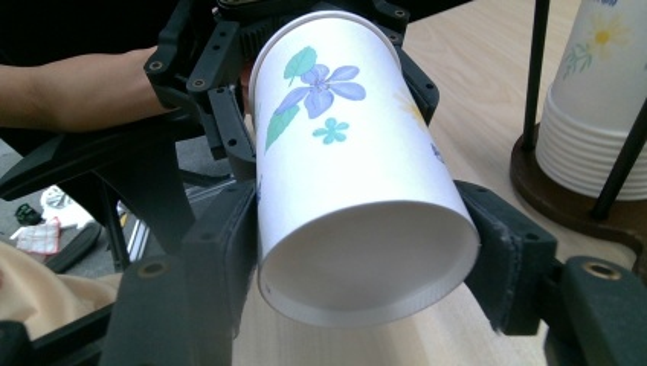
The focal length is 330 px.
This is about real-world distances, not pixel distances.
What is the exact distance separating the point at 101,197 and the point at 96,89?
1126 mm

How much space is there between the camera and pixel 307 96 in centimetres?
8.3

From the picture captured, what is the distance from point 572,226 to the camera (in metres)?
0.19

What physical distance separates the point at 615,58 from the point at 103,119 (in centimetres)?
41.7

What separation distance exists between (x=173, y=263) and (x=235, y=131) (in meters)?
0.06

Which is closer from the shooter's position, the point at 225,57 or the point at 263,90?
the point at 263,90

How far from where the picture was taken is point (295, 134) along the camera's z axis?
3.09 inches

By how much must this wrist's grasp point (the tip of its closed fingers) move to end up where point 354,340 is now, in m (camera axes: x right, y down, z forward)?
(0.009, 0.079, 0.070)

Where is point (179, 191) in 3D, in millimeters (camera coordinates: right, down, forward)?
(-197, 11, 456)

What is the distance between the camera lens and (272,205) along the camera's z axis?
73 mm

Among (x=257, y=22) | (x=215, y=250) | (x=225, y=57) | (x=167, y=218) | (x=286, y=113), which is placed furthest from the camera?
(x=167, y=218)

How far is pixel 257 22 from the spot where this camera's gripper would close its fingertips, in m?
0.11

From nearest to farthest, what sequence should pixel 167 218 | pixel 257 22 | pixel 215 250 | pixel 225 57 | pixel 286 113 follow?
pixel 215 250 → pixel 286 113 → pixel 225 57 → pixel 257 22 → pixel 167 218

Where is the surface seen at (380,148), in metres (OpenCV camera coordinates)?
(0.013, -0.007, 0.071)

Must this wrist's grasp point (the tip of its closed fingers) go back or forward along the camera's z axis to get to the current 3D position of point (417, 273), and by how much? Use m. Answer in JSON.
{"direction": "back", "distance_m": 0.032}

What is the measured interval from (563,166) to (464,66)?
0.19m

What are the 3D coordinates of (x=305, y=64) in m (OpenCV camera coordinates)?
(-0.004, -0.033, 0.090)

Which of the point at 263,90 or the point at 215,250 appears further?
the point at 263,90

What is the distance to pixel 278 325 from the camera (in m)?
0.20

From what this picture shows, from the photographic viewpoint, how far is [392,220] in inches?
2.64

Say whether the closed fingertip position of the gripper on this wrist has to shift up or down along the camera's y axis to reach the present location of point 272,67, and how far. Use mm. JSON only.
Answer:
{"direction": "up", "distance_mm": 43}

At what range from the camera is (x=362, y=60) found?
0.296 ft

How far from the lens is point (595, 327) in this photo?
0.05 metres

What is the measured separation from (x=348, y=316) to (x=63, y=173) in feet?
1.36

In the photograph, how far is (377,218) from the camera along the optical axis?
2.61 inches

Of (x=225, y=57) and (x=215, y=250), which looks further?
(x=225, y=57)

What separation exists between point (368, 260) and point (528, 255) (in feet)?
0.11
